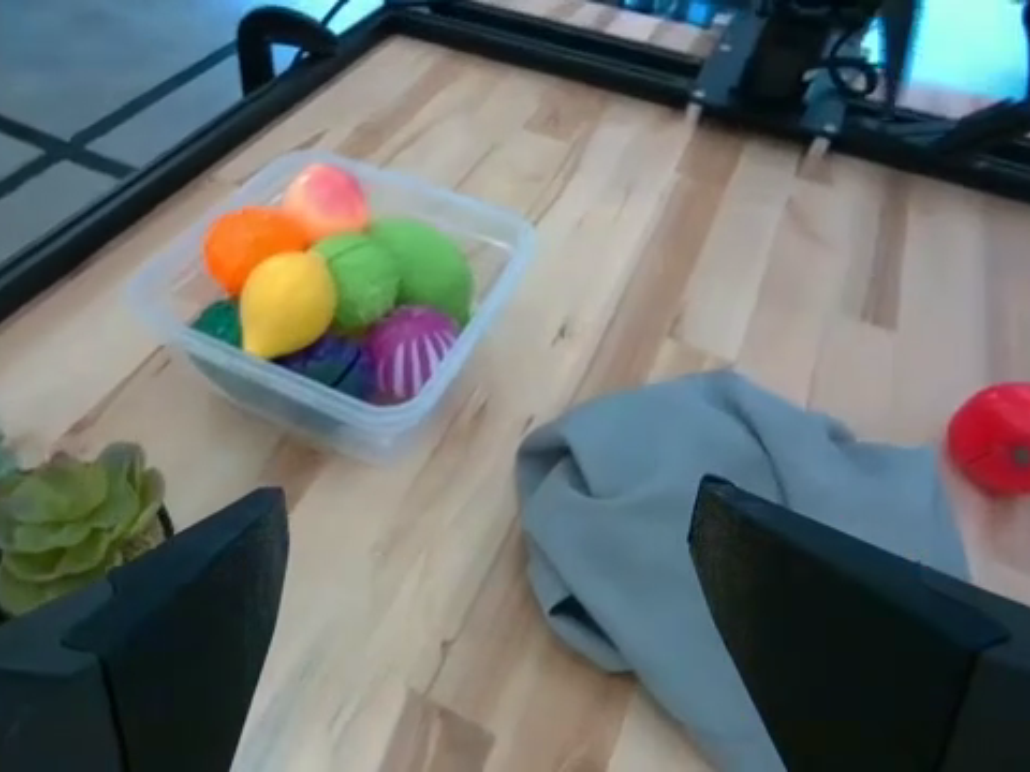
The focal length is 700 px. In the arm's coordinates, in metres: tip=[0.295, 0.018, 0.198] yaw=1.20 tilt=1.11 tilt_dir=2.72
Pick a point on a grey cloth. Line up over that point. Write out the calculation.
Grey cloth: pixel (616, 462)
Where the gripper would land: below the image
Error right in the image ≈ 0.090 m
Error up in the image ≈ 0.128 m
Image right, in the arm's axes = (cos(yaw), sin(yaw)) = (cos(1.20), sin(1.20)) = (0.362, 0.932)
Image up, in the arm's axes = (-sin(yaw), cos(yaw)) = (-0.932, 0.362)
Move = error right * image right + error up * image up = 0.090 * (0.362, 0.932) + 0.128 * (-0.932, 0.362) = (-0.087, 0.130) m
Target = tip + move = (0.295, 0.018) + (-0.087, 0.130) = (0.208, 0.148) m
Length of the move = sqrt((-0.087)^2 + 0.130^2) = 0.156 m
Lined up before the move (within 0.02 m)? 0.156 >= 0.02, so no
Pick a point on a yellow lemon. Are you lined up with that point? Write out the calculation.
Yellow lemon: pixel (288, 303)
Where the gripper would land: below the image
Error right in the image ≈ -0.061 m
Error up in the image ≈ 0.189 m
Image right, in the arm's axes = (cos(yaw), sin(yaw)) = (cos(1.20), sin(1.20)) = (0.362, 0.932)
Image up, in the arm's axes = (-sin(yaw), cos(yaw)) = (-0.932, 0.362)
Move = error right * image right + error up * image up = -0.061 * (0.362, 0.932) + 0.189 * (-0.932, 0.362) = (-0.198, 0.012) m
Target = tip + move = (0.295, 0.018) + (-0.198, 0.012) = (0.097, 0.030) m
Length of the move = sqrt((-0.198)^2 + 0.012^2) = 0.198 m
Lined up (within 0.02 m)? 0.198 >= 0.02, so no
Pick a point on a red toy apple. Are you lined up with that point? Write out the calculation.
Red toy apple: pixel (1022, 432)
Where the gripper would land: below the image
Error right in the image ≈ 0.298 m
Error up in the image ≈ 0.157 m
Image right, in the arm's axes = (cos(yaw), sin(yaw)) = (cos(1.20), sin(1.20)) = (0.362, 0.932)
Image up, in the arm's axes = (-sin(yaw), cos(yaw)) = (-0.932, 0.362)
Move = error right * image right + error up * image up = 0.298 * (0.362, 0.932) + 0.157 * (-0.932, 0.362) = (-0.038, 0.335) m
Target = tip + move = (0.295, 0.018) + (-0.038, 0.335) = (0.257, 0.353) m
Length of the move = sqrt((-0.038)^2 + 0.335^2) = 0.337 m
Lined up (within 0.02 m)? 0.337 >= 0.02, so no
